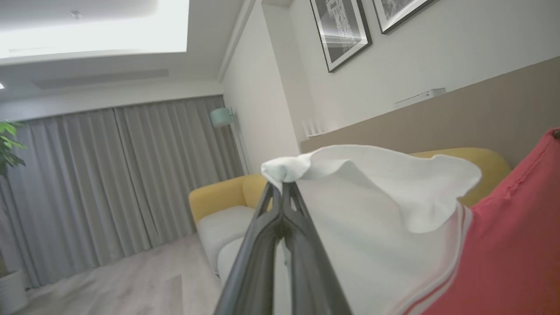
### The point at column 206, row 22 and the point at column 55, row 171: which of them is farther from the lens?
point at column 55, row 171

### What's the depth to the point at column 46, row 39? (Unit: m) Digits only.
1.87

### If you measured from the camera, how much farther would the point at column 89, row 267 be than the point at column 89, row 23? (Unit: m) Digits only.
0.70

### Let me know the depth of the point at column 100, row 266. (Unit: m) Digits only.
2.61

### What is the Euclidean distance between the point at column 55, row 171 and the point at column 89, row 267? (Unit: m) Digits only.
1.29

